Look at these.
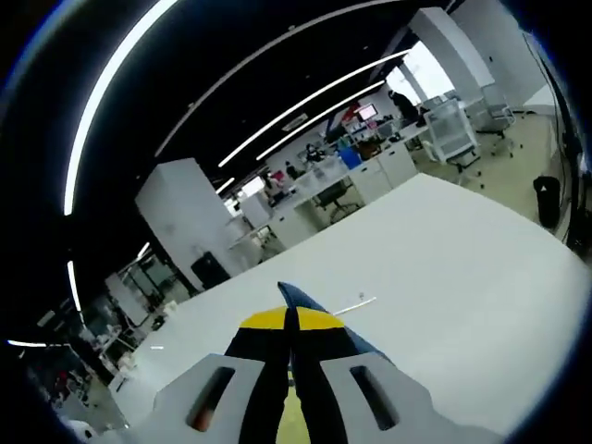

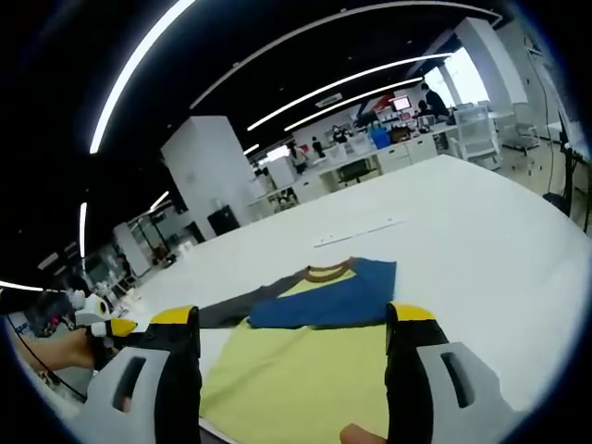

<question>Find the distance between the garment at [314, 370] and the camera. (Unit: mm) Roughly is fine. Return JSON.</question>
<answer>{"answer_mm": 227}</answer>
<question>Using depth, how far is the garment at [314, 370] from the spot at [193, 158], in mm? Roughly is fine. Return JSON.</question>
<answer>{"answer_mm": 3385}</answer>
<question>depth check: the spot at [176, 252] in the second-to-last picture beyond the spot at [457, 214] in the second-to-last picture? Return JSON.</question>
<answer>{"answer": true}</answer>
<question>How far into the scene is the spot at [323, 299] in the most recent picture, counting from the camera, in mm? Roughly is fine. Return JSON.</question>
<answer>{"answer_mm": 369}</answer>
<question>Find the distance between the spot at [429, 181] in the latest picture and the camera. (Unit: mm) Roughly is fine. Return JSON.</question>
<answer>{"answer_mm": 627}</answer>
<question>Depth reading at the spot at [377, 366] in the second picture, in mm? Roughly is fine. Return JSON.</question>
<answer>{"answer_mm": 187}</answer>
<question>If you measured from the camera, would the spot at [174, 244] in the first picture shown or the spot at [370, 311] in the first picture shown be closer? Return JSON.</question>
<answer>{"answer": "spot at [370, 311] in the first picture shown"}</answer>
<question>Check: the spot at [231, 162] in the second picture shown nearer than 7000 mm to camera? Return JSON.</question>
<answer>{"answer": true}</answer>
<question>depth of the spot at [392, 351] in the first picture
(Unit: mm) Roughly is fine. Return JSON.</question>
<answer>{"answer_mm": 261}</answer>
